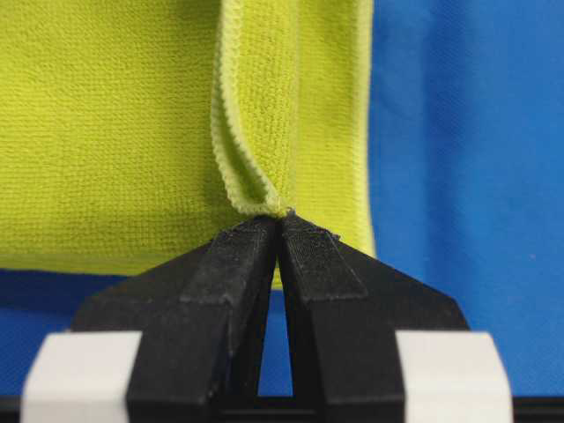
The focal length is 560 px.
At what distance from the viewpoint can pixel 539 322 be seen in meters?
0.186

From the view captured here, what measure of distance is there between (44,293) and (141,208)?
0.135ft

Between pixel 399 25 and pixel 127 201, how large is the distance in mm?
117

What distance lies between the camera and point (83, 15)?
7.35 inches

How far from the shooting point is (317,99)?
0.613ft

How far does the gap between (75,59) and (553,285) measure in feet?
0.583

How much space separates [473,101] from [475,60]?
1.6 cm

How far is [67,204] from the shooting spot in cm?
17.6

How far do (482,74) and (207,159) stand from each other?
0.348 ft

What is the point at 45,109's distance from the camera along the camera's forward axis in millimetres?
182

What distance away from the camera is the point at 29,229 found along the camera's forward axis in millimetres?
176

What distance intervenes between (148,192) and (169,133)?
20 millimetres

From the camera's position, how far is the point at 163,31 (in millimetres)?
186

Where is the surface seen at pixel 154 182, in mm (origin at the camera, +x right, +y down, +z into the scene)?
(-37, -8, 177)

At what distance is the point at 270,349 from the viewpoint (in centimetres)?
18.0

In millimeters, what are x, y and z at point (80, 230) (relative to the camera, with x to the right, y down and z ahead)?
(-60, 7, 175)

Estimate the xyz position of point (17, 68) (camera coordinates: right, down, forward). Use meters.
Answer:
(-0.084, -0.046, 0.184)

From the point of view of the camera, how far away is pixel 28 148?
0.591 feet
